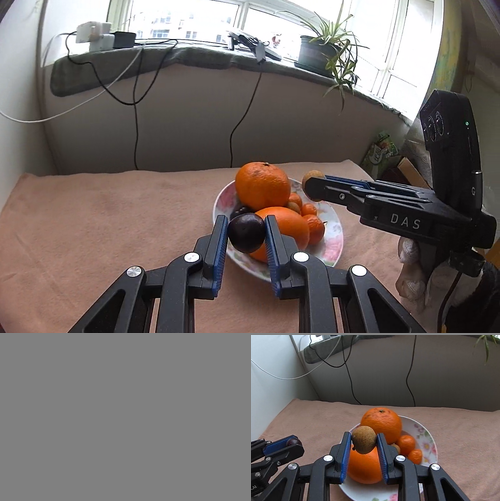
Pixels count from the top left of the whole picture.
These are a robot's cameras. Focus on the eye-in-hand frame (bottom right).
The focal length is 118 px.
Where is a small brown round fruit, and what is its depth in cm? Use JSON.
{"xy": [364, 442], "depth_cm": 11.2}
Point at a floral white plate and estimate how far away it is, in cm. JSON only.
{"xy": [429, 438], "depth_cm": 17.9}
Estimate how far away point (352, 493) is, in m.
0.145
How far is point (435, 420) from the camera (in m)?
0.234
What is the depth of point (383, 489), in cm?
15.0
